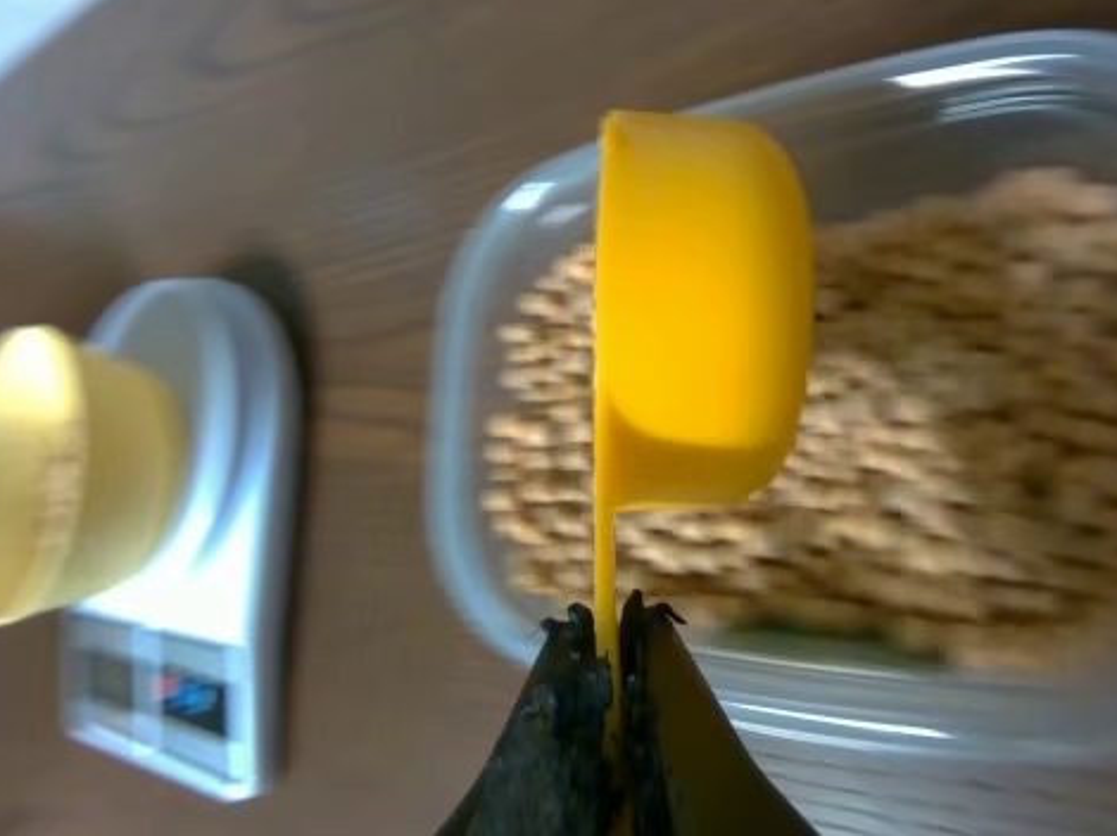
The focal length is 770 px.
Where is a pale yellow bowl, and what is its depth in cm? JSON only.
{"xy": [98, 452], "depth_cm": 27.7}
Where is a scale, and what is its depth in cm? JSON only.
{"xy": [177, 635], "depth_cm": 33.3}
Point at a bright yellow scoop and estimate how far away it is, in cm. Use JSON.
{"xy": [704, 243], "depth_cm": 9.7}
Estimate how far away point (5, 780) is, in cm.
45.7
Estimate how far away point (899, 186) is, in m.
0.16
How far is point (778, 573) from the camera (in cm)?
16.4
